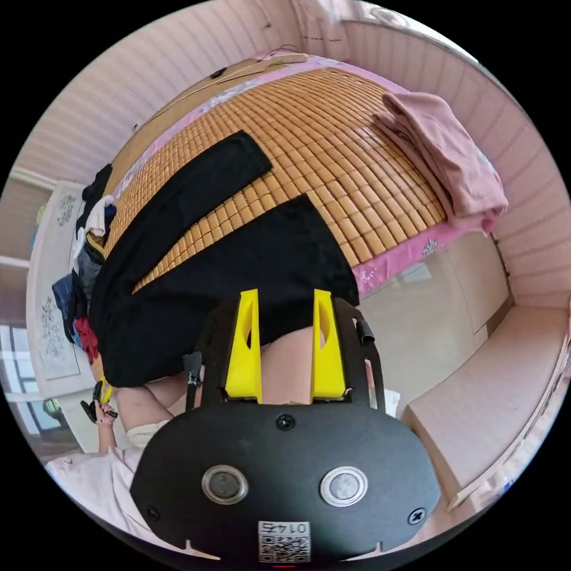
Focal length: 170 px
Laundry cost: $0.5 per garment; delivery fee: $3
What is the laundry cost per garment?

$0.5 per garment

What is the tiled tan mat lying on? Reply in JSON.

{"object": "tiled tan mat", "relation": "on", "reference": "bed"}

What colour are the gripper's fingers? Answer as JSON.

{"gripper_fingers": "yellow"}

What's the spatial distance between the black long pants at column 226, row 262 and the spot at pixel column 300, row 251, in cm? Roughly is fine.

Somewhere around 15 cm.

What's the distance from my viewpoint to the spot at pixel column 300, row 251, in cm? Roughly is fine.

I'd estimate 28 cm.

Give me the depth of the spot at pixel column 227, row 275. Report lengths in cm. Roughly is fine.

Depth: 32 cm.

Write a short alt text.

A fisheye view of a gripper facing dark trousers laid out on a bed with a woven-style mat.

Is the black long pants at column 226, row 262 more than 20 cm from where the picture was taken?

yes

